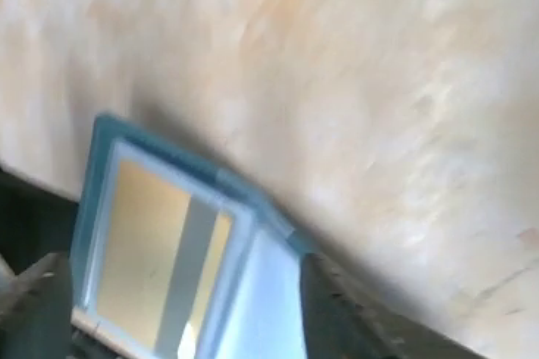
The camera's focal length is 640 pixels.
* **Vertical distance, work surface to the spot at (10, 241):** 4.7 cm
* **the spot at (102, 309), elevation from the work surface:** 2.4 cm
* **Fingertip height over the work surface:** 7.8 cm
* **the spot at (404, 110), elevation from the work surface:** 0.0 cm
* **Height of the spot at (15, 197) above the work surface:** 4.5 cm
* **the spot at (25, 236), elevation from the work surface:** 4.2 cm
